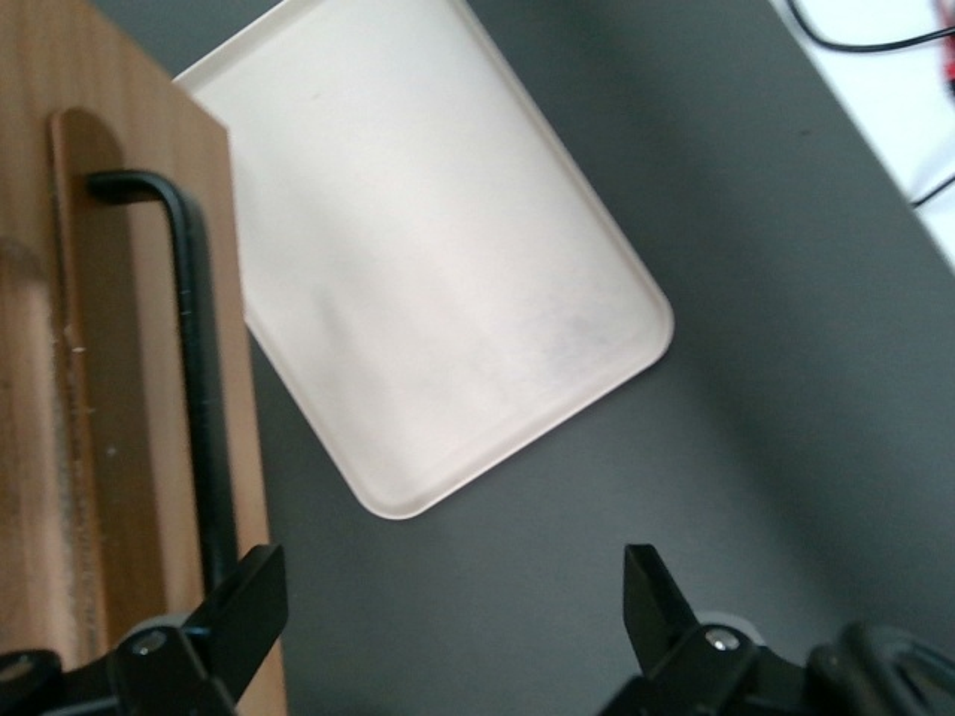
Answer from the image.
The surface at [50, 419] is 0.285 metres above the table.
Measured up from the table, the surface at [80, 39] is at 0.254 metres.
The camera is 0.439 metres above the table.
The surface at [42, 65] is 0.270 metres above the table.
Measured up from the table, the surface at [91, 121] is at 0.255 metres.
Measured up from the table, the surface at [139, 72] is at 0.225 metres.
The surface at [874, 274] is 0.000 metres above the table.
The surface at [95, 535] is 0.285 metres above the table.
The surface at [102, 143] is 0.252 metres above the table.
